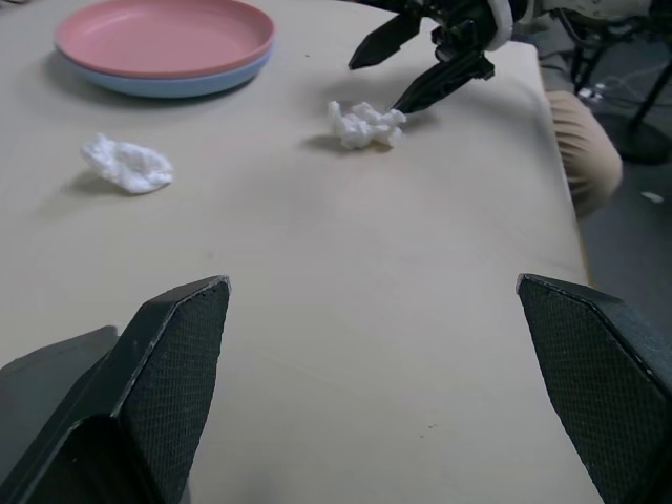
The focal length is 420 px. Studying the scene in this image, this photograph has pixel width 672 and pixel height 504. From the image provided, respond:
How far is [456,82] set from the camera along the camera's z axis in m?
0.33

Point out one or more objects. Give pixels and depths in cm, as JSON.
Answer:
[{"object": "light blue plate", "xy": [158, 84], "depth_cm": 33.0}]

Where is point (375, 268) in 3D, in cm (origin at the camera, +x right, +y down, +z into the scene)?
(2.2, 0.9, 23.6)

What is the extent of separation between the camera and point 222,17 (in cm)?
44.8

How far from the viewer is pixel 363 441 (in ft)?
0.56

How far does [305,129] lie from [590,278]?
0.23 meters

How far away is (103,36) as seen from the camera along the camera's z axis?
1.347ft

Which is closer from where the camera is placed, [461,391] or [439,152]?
[461,391]

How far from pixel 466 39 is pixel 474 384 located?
0.859 feet

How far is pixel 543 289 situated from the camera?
0.09 metres

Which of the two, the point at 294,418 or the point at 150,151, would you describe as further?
the point at 150,151

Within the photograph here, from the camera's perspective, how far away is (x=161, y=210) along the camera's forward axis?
259mm

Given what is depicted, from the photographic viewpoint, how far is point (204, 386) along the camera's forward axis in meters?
0.08

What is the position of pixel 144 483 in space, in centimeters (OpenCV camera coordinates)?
(-2.8, 3.4, 6.0)

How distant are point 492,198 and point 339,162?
4.46 inches

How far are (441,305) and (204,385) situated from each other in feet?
0.53

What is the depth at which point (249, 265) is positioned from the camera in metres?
0.23

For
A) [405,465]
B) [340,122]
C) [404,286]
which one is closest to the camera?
[405,465]
